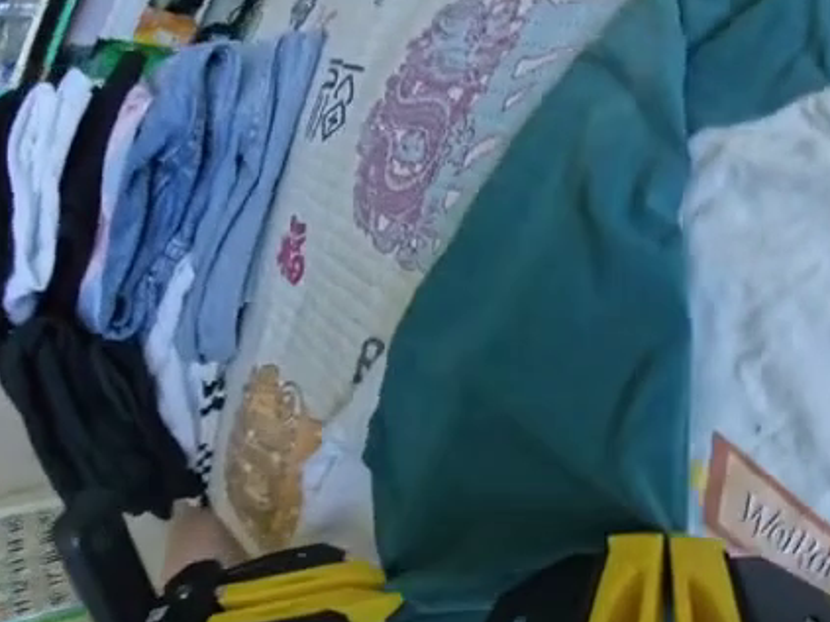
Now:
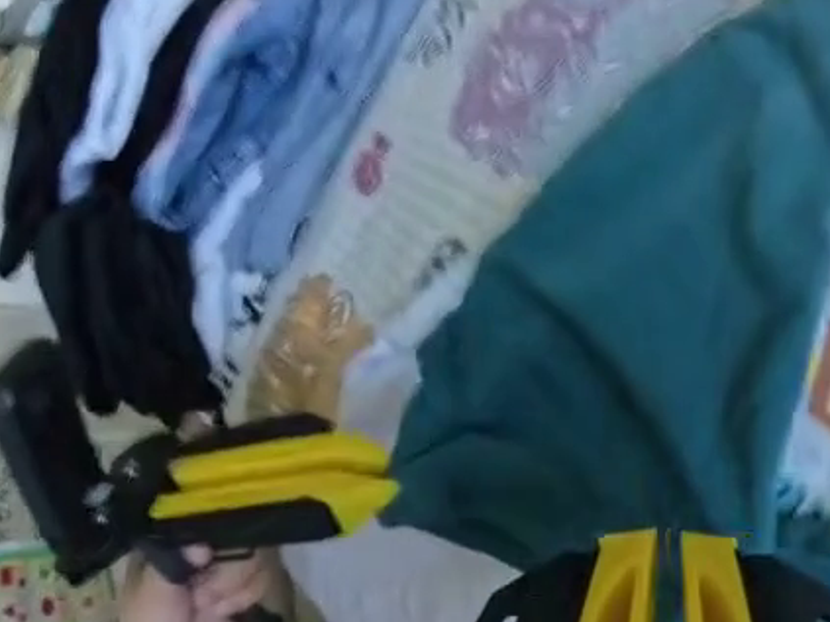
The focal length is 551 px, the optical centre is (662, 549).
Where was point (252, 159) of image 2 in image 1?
[181, 256]
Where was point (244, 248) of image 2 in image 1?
[193, 339]
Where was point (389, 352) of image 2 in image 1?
[339, 453]
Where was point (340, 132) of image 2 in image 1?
[259, 215]
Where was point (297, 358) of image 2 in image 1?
[262, 445]
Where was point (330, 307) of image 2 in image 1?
[281, 397]
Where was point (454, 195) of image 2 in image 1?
[368, 288]
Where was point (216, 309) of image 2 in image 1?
[181, 400]
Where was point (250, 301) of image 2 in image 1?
[210, 388]
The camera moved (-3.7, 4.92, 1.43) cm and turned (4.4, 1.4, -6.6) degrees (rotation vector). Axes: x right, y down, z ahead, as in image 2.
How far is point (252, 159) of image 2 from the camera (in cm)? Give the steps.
In image 1: (181, 256)
Lens distortion: too large to triangulate
Estimated depth ≈ 27.1 cm
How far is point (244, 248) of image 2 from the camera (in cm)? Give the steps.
In image 1: (193, 339)
Lens distortion: too large to triangulate
Estimated depth ≈ 30.9 cm
